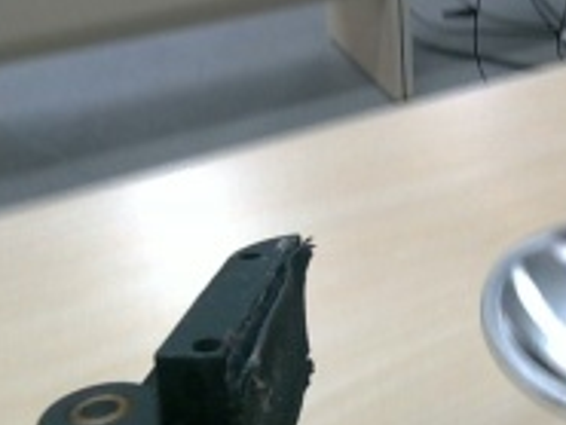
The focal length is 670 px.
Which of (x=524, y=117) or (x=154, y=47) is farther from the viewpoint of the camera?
(x=154, y=47)

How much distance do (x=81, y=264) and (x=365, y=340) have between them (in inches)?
7.22

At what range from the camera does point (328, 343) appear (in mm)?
342

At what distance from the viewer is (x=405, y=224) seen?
412 millimetres

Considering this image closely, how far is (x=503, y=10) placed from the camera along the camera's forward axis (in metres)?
2.31

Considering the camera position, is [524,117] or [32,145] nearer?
[524,117]

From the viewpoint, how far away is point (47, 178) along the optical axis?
6.272 feet

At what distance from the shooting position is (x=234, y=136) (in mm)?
1972

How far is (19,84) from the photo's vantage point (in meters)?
2.41

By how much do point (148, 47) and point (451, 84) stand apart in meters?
1.16

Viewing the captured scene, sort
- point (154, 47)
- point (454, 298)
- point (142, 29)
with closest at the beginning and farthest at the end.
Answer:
1. point (454, 298)
2. point (142, 29)
3. point (154, 47)

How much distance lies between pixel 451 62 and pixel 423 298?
186.0 centimetres

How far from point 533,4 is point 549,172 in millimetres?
2074

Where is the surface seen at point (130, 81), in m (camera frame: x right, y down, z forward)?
(-0.484, -0.430, 2.346)

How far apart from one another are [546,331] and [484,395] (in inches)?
1.94

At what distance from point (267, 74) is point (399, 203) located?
1909 millimetres

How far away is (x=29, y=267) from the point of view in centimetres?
43.0

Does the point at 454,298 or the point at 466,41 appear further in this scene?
the point at 466,41

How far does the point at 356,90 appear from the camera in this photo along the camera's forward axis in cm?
212.2

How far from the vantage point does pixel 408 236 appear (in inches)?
15.85

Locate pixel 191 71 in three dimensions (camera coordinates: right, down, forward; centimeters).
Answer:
(-29.2, -47.1, 235.9)

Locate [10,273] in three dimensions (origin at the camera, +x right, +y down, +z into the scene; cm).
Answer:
(-15.5, 3.6, 42.7)

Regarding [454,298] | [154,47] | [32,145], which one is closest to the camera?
[454,298]
